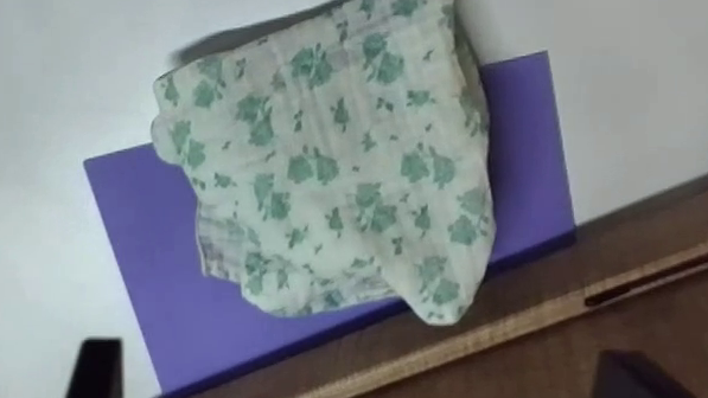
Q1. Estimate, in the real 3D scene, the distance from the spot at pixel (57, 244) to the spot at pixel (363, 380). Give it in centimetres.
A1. 20.6 centimetres

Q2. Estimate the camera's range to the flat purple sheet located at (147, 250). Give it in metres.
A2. 0.516 metres

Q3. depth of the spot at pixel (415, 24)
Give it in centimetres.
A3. 43.4 centimetres

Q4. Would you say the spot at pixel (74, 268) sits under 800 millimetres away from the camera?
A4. yes

